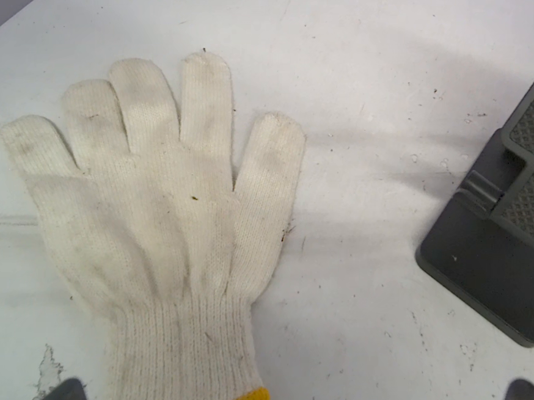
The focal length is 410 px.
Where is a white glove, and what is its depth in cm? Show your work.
Position in the image: (162, 216)
Endpoints: (61, 276), (292, 209)
Size in the image = sqrt((292 - 61)^2 + (276 - 209)^2) = 241 px
Real size ≈ 11.3 cm
Distance from the camera = focal length * real size / size in the image = 410 * 11.3 / 241 = 19.2 cm
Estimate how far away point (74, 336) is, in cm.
18.3
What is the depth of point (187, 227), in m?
0.21
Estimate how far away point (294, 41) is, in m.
0.30
